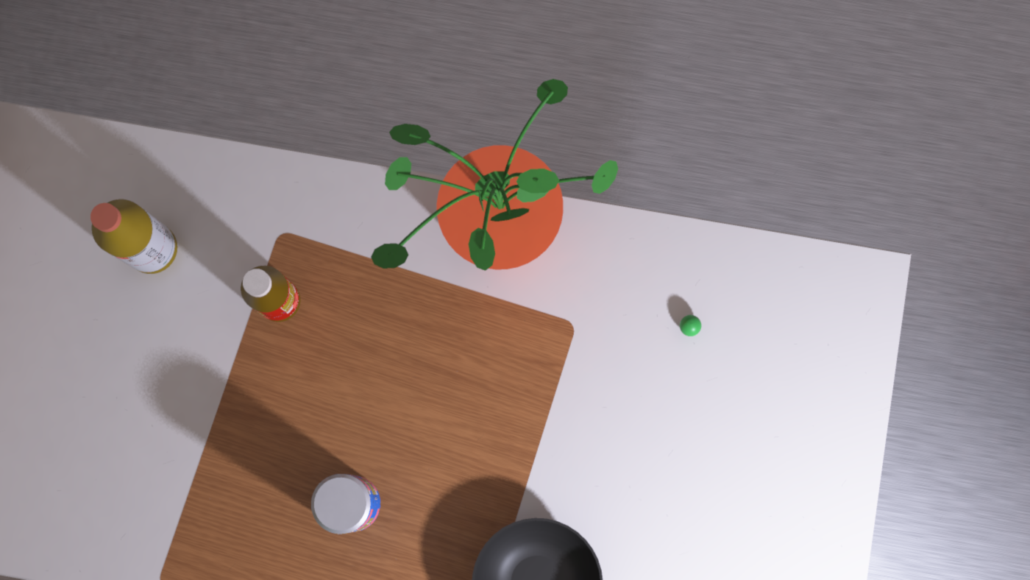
Give me the direct distance from the ball seen at <690, 325> to the can seen at <345, 503>. I need it in m. Return JSON.
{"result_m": 0.5}
What is the distance between the camera and the bottle seen at <270, 294> in m? Return JSON.
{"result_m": 1.7}
Could you estimate how far the can seen at <345, 503> is from the camera in m? Return JSON.
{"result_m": 1.6}
Does pixel <484, 168> fall at a range of less than 3.1 m from the camera? Return JSON.
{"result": true}
What's the distance to the ball seen at <690, 325> from the camera position in m? Return JSON.
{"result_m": 1.7}
For this image, determine the depth of pixel <540, 232>. I need it in m. Return JSON.
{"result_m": 1.7}
What's the camera's distance to pixel <126, 228> in m? Return JSON.
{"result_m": 1.6}
